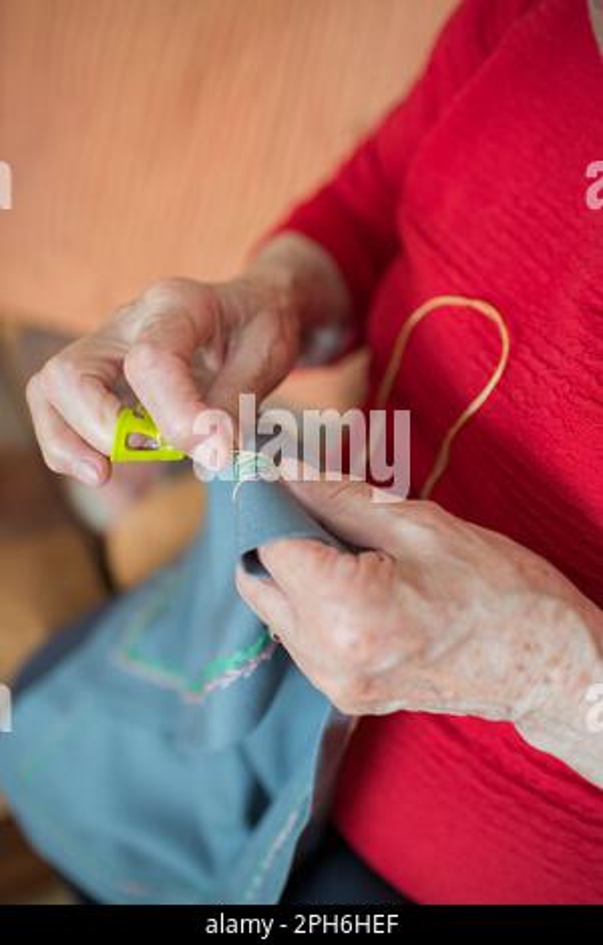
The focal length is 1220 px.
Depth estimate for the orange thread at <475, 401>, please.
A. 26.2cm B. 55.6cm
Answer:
B.
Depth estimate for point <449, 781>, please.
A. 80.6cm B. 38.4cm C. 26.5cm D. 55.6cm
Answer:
D.
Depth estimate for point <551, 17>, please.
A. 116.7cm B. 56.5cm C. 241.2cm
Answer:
B.
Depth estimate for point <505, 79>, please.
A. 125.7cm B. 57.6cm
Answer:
B.
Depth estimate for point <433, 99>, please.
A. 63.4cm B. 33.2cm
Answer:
A.
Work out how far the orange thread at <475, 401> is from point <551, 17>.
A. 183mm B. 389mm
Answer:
A.
